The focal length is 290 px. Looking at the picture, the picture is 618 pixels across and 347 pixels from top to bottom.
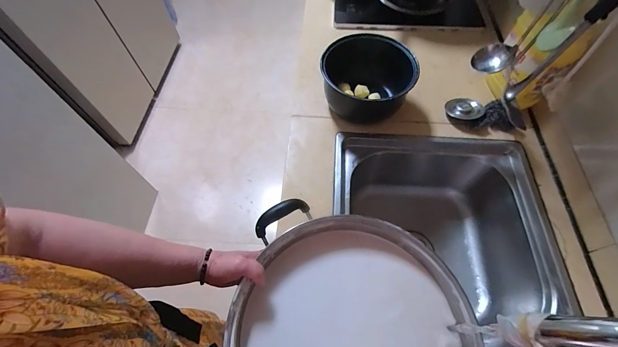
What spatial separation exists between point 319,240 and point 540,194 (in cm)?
48.6

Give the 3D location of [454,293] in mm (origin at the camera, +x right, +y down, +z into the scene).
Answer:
(210, 173, 421)

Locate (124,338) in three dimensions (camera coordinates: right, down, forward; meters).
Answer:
(-0.158, 0.142, 0.251)

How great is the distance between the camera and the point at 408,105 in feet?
2.199

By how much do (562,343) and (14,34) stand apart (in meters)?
1.551

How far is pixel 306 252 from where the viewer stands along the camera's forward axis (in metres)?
0.487

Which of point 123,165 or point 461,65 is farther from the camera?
point 123,165

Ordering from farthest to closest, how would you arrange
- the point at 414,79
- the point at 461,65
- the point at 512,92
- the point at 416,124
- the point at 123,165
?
the point at 123,165, the point at 461,65, the point at 416,124, the point at 414,79, the point at 512,92

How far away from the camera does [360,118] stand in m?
0.687

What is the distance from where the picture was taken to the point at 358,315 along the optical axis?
0.455m

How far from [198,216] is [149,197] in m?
0.248

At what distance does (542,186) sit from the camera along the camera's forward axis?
24.18 inches

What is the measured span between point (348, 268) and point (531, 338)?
10.23 inches

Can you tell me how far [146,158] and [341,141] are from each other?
129.4 centimetres

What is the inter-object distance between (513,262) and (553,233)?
0.355 ft

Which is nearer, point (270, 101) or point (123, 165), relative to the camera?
point (123, 165)

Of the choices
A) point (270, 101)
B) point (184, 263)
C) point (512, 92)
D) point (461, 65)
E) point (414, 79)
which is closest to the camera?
point (184, 263)

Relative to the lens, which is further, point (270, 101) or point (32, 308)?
point (270, 101)

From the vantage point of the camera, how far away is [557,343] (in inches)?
9.08

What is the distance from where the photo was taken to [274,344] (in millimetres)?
450

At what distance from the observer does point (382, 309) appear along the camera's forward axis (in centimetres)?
45.0

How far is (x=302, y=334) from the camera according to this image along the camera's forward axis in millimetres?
456

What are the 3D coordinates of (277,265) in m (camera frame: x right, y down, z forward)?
(-0.051, 0.152, 0.480)
